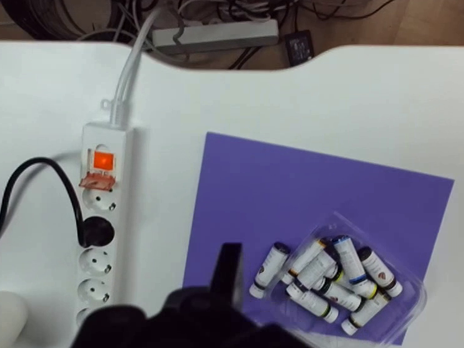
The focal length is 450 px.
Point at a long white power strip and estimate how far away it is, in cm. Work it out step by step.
Pixel: (234, 35)
Edges: (153, 42), (278, 31)
Apparent size = √((278 − 153)² + (42 − 31)²) = 125 px
Physical size ≈ 31.4 cm
Distance = focal length × physical size / apparent size = 450 × 31.4 / 125 = 113.0 cm
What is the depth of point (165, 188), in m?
0.574
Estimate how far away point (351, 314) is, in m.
0.632
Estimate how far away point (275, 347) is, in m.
0.091
